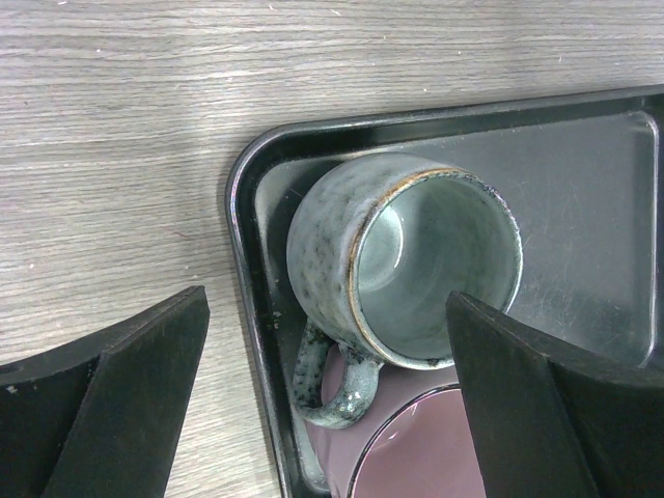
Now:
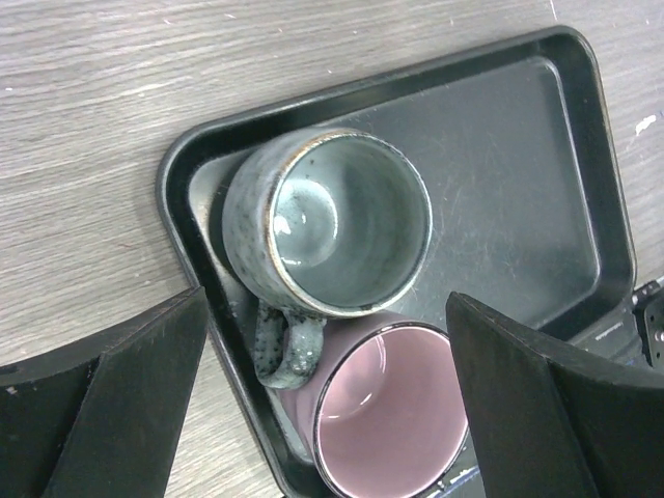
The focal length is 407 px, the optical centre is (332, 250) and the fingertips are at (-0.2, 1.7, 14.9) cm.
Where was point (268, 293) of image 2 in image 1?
[330, 324]
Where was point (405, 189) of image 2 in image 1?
[493, 238]
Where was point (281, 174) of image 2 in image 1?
[378, 206]
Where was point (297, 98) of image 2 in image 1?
[391, 114]
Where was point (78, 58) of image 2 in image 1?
[173, 30]
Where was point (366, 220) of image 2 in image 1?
[434, 256]
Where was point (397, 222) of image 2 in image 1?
[472, 268]
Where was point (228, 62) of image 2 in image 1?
[324, 61]
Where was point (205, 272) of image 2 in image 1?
[257, 277]
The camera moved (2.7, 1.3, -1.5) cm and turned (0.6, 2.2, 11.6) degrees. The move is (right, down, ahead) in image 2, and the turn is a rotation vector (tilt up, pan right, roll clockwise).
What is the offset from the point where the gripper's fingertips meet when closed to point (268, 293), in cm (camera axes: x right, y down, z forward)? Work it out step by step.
In image 1: (330, 324)
Lens distortion: small
Corrected for the turn = (330, 324) rotated by (-0.6, -2.2, -11.6) degrees = (330, 329)
Disparity in x = 330 - 268 = 62 px
Pixels from centre = 330 - 332 = -2 px
Depth = (focal length × move right - pixels from centre × move ahead) / disparity = (407 × 2.7 - (-2) × (-1.5)) / 62 = (1098.9 - 3) / 62 = 1095.9 / 62 = 17.7 cm
Right of the camera = (x - centre x) × depth / focal length = (268 - 332) × 17.7 / 407 = -2.8 cm
Down from the camera = (y - centre y) × depth / focal length = (293 - 250) × 17.7 / 407 = 1.9 cm
From the fingertips = (right, down, depth) - fingertips = (-2.8, 1.9, 17.7) - (-0.2, 1.7, 14.9) = (-2.6, 0.2, 2.8) cm
Would closing now pinch that exact spot? no
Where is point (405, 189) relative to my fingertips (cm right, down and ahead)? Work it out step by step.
In image 1: (493, 238)
Lens distortion: small
Corrected for the turn = (493, 238) rotated by (-0.6, -2.2, -11.6) degrees = (470, 212)
Disparity in x = 470 - 405 = 65 px
Pixels from centre = 470 - 332 = 138 px
Depth = (focal length × move right - pixels from centre × move ahead) / disparity = (407 × 2.7 - 138 × (-1.5)) / 65 = (1098.9 - (-207)) / 65 = 1305.9 / 65 = 20.1 cm
Right of the camera = (x - centre x) × depth / focal length = (405 - 332) × 20.1 / 407 = 3.6 cm
Down from the camera = (y - centre y) × depth / focal length = (189 - 250) × 20.1 / 407 = -3.0 cm
From the fingertips = (right, down, depth) - fingertips = (3.6, -3.0, 20.1) - (-0.2, 1.7, 14.9) = (3.8, -4.7, 5.2) cm
Would closing now pinch that exact spot? no
